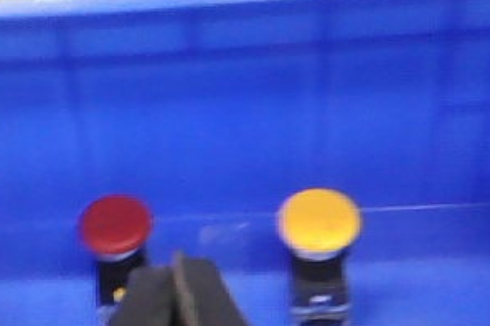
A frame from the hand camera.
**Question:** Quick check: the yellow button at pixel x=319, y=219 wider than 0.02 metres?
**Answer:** yes

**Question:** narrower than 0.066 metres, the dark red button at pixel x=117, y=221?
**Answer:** yes

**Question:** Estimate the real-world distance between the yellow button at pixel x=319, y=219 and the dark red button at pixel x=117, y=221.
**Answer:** 0.10 metres

